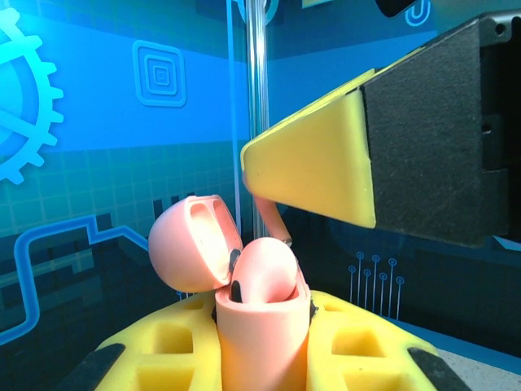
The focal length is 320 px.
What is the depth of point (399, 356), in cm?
6.0
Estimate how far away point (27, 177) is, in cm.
45.2
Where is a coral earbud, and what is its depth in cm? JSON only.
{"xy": [266, 269], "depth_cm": 6.8}
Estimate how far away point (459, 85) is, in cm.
7.8
